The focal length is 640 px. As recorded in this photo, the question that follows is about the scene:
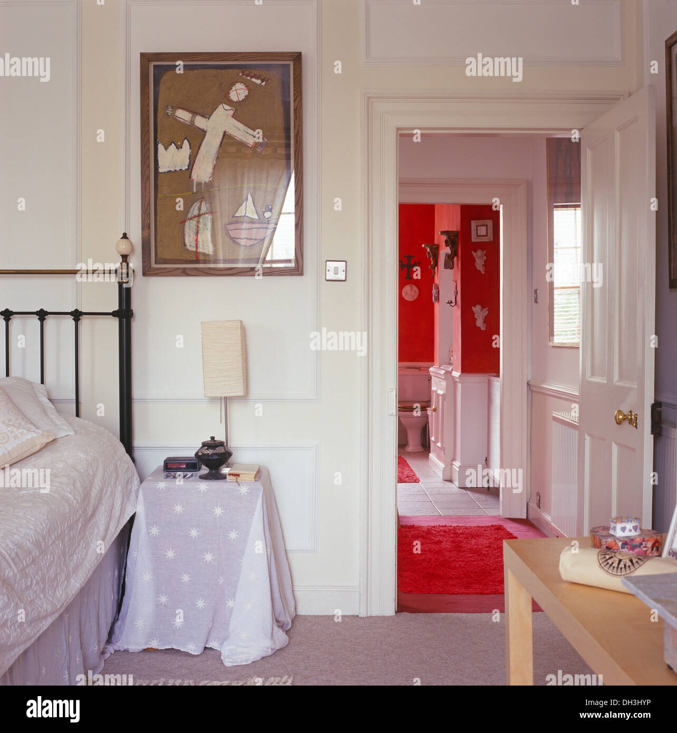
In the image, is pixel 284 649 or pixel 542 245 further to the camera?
pixel 542 245

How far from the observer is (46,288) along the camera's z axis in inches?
111

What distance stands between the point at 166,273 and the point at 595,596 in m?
2.17

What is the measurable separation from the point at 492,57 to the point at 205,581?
98.0 inches

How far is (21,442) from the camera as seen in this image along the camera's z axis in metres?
2.21

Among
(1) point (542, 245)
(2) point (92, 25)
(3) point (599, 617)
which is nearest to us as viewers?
(3) point (599, 617)

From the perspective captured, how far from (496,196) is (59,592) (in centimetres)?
366

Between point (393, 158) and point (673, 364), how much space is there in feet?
4.66

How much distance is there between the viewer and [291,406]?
9.35 feet

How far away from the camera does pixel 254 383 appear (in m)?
2.85

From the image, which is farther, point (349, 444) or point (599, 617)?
point (349, 444)

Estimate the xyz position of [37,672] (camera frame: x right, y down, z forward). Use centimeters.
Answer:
(-87, 88, 186)

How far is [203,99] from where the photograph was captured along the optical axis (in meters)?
2.80

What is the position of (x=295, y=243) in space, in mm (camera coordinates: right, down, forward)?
(-187, -536, 2807)

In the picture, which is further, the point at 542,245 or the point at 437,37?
the point at 542,245

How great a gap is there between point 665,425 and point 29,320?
106 inches

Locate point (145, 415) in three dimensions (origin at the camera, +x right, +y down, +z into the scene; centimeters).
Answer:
(-86, 22, 286)

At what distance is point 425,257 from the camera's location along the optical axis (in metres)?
7.88

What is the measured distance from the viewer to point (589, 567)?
130 centimetres

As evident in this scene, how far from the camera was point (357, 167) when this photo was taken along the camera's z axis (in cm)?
281

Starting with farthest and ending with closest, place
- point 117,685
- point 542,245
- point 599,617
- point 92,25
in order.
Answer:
point 542,245 → point 92,25 → point 117,685 → point 599,617

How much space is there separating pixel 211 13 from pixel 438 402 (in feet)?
12.7

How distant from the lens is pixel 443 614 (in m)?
2.84
